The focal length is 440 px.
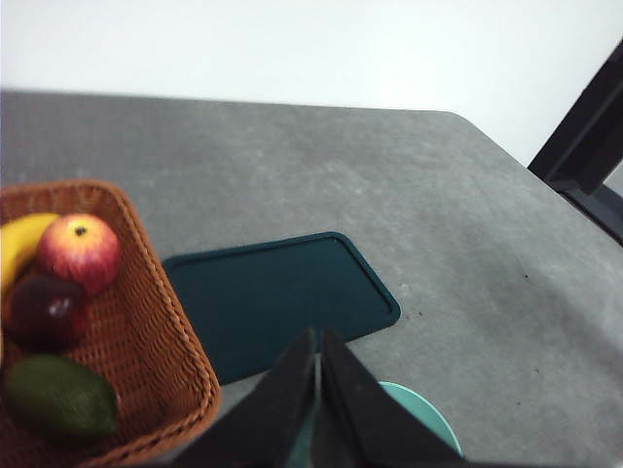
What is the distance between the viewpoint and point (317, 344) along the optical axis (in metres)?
0.49

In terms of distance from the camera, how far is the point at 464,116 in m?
1.21

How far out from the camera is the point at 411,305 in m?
0.59

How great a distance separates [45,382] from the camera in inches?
12.29

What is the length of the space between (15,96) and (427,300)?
65.0 centimetres

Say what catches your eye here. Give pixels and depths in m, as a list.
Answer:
- basket (166,341): 0.382 m

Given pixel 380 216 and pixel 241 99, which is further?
pixel 241 99

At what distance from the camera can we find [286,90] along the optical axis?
2.891 ft

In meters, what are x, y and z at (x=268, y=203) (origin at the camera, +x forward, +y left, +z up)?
(0.650, 0.075, 0.046)

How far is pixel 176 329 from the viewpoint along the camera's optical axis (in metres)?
0.38

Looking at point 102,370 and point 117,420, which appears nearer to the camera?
point 117,420

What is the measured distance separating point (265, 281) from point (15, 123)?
40.0cm

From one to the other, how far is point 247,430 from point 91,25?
0.72 metres

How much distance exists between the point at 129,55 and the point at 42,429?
1.876 ft

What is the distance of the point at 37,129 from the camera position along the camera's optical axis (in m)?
0.60

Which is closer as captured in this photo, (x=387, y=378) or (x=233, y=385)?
(x=233, y=385)

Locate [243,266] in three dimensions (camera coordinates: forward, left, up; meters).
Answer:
(0.536, 0.091, -0.039)

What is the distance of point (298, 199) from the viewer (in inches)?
26.80
